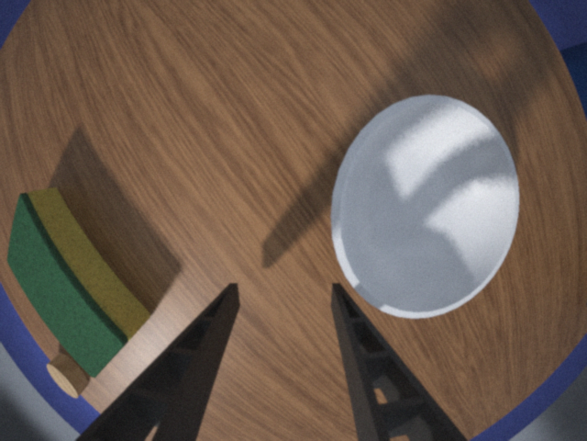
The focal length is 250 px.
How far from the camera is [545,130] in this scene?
0.094 m

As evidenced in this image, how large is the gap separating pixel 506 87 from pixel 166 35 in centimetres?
19.2

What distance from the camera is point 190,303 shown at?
0.122m

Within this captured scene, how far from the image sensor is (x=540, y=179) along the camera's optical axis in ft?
0.331

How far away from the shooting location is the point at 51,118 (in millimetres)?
100

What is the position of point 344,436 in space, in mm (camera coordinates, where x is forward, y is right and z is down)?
(149, 43, 181)

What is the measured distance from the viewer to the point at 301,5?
0.088 meters

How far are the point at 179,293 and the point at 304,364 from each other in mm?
82

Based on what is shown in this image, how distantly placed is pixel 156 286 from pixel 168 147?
7.5cm

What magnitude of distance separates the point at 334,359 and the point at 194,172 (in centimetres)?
12.6

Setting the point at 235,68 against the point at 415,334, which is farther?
the point at 415,334

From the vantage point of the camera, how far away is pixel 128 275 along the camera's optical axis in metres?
0.120

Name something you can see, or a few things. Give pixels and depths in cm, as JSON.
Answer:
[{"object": "cylinder", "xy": [67, 375], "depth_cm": 12.9}, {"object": "bowl", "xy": [424, 207], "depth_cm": 10.4}, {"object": "sponge", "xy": [71, 281], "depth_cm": 8.8}]

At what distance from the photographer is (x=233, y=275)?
0.117 m

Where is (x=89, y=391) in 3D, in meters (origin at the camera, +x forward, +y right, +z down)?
(0.157, -0.223, 0.187)

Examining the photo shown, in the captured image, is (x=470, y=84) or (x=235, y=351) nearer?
(x=470, y=84)

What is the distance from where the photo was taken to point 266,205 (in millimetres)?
110
